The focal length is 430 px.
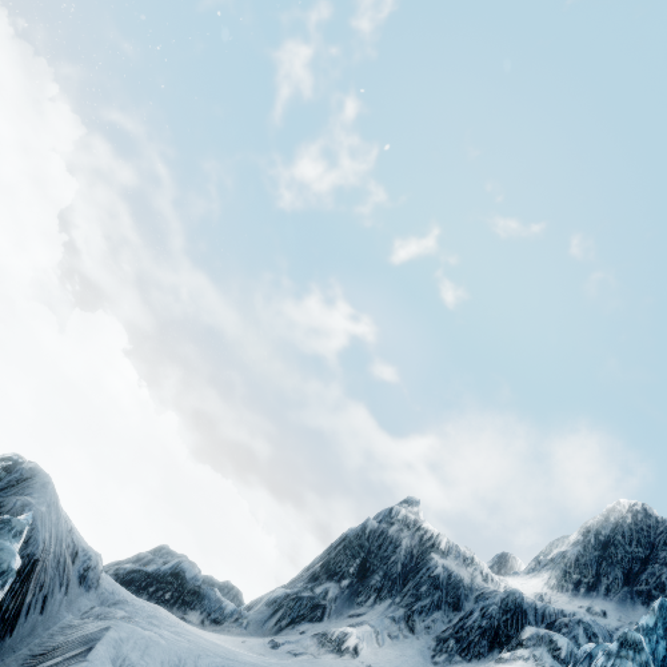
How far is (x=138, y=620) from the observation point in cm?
1000

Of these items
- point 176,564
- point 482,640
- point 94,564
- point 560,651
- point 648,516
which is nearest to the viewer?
point 94,564

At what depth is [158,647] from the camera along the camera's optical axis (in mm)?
8668

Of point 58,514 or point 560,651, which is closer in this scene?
point 58,514

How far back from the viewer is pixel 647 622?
1245cm

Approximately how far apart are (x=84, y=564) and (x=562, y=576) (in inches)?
974

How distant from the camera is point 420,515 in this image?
26.8 meters

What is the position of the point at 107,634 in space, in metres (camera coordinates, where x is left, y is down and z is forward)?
(4.17, 5.54, 7.51)

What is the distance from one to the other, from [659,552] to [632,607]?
17.5 feet

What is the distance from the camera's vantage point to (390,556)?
74.3 feet

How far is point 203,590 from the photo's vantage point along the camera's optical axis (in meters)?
18.3

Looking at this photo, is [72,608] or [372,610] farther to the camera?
[372,610]

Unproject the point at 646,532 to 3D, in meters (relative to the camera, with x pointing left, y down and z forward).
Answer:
(-19.29, 12.47, 26.94)

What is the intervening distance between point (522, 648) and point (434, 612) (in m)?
4.93

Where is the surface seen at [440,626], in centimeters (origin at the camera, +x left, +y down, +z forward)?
(-463, 1286, 1850)

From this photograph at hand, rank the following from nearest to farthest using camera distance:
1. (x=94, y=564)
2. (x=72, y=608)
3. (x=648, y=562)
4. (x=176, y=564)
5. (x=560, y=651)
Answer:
(x=72, y=608)
(x=94, y=564)
(x=560, y=651)
(x=176, y=564)
(x=648, y=562)

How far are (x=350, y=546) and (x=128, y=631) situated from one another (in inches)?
643

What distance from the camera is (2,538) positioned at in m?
6.31

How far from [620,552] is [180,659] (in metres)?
26.7

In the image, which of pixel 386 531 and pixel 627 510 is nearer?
pixel 386 531

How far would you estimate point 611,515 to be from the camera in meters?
29.0

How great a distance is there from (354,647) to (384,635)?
2214 millimetres

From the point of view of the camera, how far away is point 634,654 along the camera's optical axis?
338 inches
